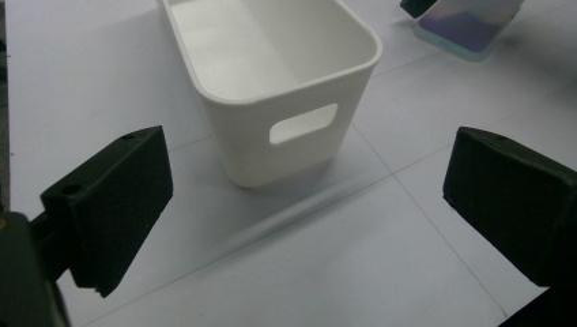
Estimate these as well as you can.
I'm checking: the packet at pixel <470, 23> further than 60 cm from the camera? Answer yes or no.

no

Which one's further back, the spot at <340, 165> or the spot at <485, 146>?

spot at <340, 165>

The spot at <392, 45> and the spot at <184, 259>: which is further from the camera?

spot at <392, 45>

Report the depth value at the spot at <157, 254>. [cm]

18.5

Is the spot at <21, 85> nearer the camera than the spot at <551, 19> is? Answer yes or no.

yes

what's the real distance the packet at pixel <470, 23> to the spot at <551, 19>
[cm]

10.7

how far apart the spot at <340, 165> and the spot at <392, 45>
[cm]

16.1

